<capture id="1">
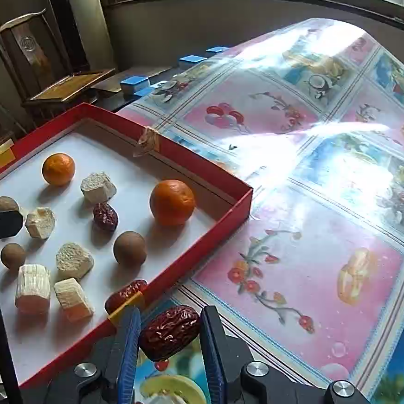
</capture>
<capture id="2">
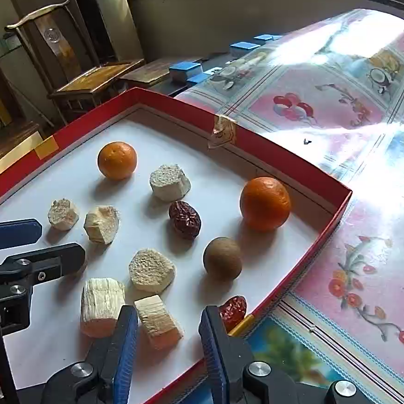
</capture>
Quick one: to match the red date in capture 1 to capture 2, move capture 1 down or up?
up
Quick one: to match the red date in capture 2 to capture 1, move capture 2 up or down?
down
